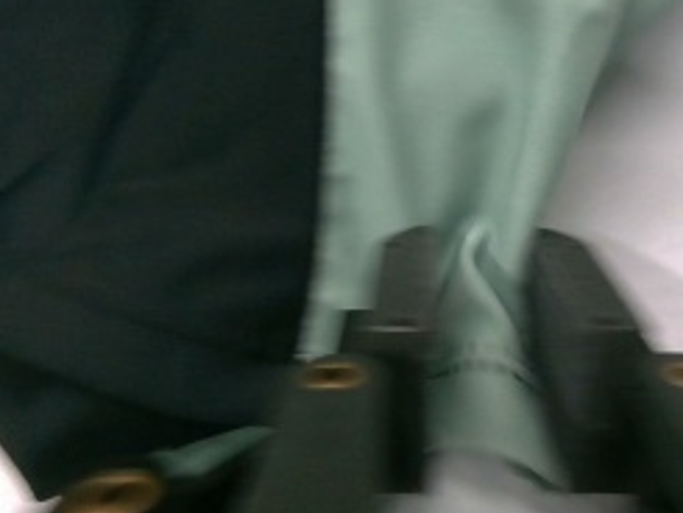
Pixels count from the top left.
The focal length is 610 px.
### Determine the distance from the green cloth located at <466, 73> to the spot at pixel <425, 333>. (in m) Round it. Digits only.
0.06

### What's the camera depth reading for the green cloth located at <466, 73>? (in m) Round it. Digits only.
0.12

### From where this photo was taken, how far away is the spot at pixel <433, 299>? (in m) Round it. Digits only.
0.08

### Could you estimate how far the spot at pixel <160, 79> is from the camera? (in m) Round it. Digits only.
0.18

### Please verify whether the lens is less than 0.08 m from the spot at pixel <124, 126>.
No.

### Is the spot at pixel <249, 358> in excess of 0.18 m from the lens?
No.

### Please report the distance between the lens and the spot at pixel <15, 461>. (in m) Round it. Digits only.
0.13

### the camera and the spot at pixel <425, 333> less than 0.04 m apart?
No.

